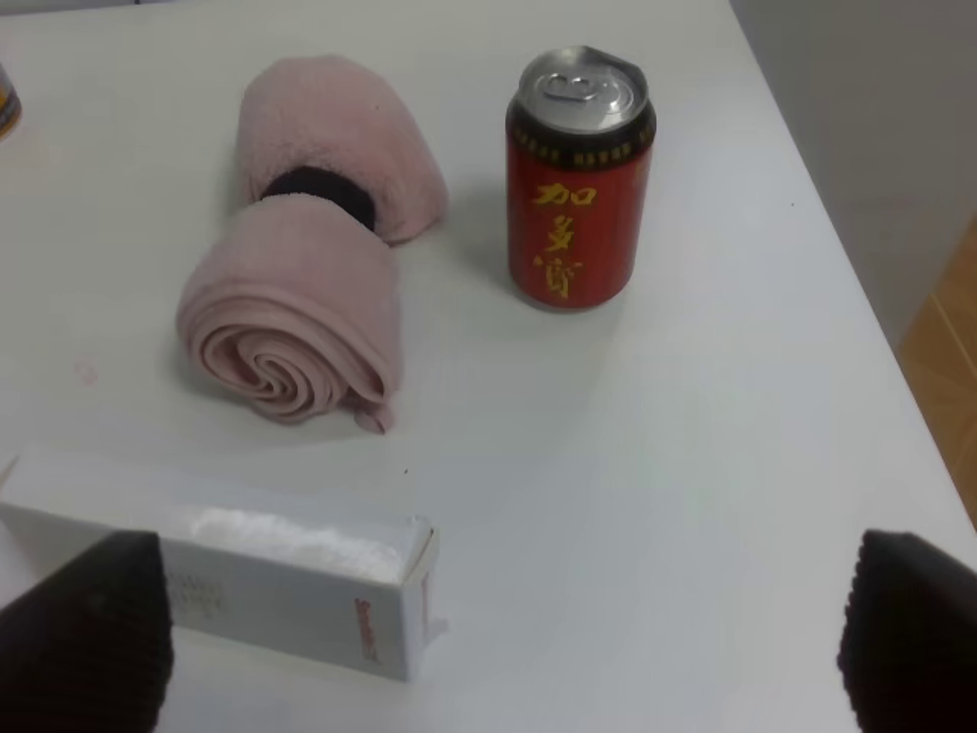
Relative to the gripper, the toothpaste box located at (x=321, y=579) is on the left.
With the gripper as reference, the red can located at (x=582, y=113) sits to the right.
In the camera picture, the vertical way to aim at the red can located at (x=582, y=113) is up.
